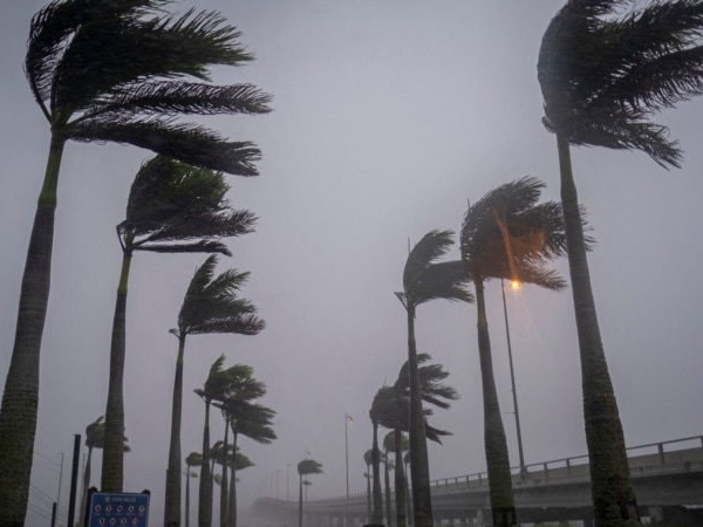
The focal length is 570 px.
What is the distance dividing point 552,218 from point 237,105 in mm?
9674

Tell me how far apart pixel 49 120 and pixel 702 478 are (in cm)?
2412

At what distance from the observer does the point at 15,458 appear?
820cm

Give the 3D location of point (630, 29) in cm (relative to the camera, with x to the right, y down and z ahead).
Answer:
(547, -459, 1143)

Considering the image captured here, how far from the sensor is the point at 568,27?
11.7 meters

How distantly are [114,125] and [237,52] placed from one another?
2.82 meters

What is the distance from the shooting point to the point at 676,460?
2281 cm

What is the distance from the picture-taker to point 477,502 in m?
46.3

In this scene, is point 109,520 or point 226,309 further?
point 226,309

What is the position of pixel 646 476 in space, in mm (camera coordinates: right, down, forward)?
(12030, 8709, 23856)

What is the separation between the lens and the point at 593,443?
10611mm

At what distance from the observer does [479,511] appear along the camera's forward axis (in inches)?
1932

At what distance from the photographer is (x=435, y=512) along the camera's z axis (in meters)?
61.2

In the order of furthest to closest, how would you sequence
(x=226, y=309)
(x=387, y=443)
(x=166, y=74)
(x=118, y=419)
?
(x=387, y=443)
(x=226, y=309)
(x=118, y=419)
(x=166, y=74)

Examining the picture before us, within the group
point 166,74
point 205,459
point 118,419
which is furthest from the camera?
point 205,459

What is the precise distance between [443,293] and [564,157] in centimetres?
889

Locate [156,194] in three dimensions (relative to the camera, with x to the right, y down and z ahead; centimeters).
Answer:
(-526, -184, 1502)

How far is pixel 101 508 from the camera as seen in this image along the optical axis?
8.73 meters

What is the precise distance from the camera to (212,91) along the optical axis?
1161 centimetres

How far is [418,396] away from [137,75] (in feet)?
48.0

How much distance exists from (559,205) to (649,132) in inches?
148

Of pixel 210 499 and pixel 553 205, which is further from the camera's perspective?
pixel 210 499

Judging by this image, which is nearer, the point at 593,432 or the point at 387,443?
the point at 593,432
